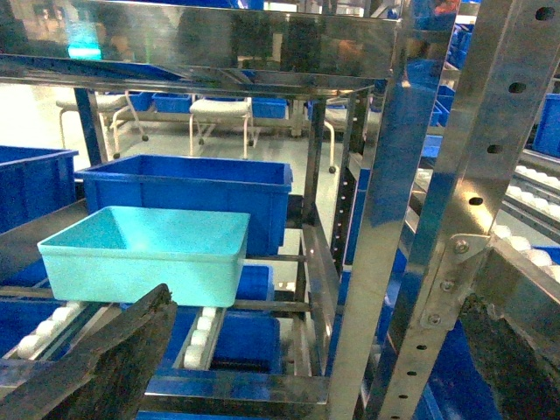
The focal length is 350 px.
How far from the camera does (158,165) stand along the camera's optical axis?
1087 millimetres

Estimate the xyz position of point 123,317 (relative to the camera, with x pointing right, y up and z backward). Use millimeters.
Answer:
(-38, -24, -82)

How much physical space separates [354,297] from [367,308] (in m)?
0.020

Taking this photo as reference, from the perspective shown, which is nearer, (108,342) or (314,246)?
(108,342)

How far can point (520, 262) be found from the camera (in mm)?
321

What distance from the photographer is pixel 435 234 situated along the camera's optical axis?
13.34 inches

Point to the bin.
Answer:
(143,258)

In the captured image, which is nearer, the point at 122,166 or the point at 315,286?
the point at 315,286

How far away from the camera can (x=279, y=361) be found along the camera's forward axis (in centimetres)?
87.8

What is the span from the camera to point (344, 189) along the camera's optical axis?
3.423ft

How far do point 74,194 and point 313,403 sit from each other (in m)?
1.024

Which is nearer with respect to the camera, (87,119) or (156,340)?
(156,340)

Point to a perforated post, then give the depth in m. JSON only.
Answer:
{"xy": [472, 219], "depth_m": 0.326}

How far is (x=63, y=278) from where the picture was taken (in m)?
0.567

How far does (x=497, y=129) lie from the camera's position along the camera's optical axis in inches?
10.96

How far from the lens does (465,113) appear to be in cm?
28.0

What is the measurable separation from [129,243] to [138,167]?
35.9cm

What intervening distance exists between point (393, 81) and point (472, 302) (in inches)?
7.79

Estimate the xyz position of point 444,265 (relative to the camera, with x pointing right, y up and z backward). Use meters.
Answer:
(0.160, -0.050, -0.358)
